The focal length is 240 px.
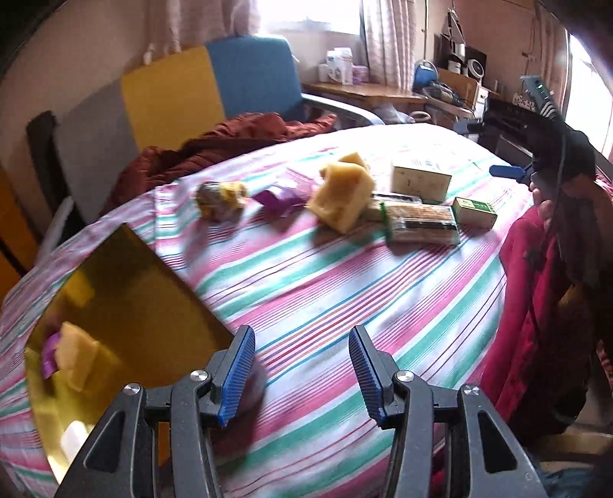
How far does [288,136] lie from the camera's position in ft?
1.831

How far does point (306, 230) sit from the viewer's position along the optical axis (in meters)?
0.289

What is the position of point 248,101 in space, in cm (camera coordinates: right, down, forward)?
(-21.8, -68.3, 78.0)

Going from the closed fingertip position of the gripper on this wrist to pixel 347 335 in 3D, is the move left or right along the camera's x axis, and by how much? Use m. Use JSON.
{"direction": "right", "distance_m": 0.040}

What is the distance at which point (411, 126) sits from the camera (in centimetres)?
56.4

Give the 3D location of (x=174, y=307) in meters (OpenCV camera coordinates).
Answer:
(-0.137, 0.043, 0.226)

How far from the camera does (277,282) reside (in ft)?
0.780

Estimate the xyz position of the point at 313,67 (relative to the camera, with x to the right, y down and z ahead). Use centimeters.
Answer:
(7.6, -119.2, 103.2)

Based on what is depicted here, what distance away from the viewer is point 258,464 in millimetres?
130

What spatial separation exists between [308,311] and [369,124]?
2.354ft

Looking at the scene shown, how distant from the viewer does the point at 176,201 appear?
1.204ft

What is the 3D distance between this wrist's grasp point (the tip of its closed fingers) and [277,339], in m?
0.075

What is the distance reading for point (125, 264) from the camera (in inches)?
10.66

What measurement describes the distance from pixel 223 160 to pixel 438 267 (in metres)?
0.510

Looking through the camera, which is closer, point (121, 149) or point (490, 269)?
point (490, 269)

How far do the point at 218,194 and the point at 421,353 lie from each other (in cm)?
28.8

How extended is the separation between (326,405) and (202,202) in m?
0.274

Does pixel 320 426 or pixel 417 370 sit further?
pixel 417 370

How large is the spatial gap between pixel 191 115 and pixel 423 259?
0.934m

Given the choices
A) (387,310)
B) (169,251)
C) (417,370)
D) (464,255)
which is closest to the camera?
(417,370)

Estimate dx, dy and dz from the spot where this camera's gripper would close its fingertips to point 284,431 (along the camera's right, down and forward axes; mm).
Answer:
(-12, 90, 16)

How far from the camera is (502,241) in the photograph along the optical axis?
0.845 feet

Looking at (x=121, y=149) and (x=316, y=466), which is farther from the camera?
(x=121, y=149)

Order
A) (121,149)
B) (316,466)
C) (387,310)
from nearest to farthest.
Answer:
(316,466) → (387,310) → (121,149)

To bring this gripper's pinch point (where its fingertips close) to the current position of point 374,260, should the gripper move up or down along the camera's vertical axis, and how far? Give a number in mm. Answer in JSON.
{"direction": "up", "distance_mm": 42}

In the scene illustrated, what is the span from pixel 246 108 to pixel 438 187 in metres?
0.845

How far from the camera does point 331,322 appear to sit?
206mm
